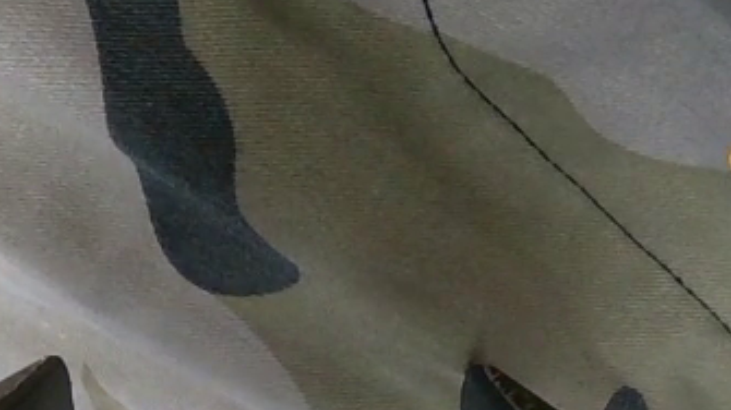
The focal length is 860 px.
<question>How far does the cloth located at [278, 90] sit to either side of the jaws? (in m)</question>
<answer>Right 0.003 m</answer>
<question>Compute the distance along the gripper's forward axis from the finger tips to the cloth located at [278, 90]. (in m)</question>
<answer>Approximately 0.027 m</answer>
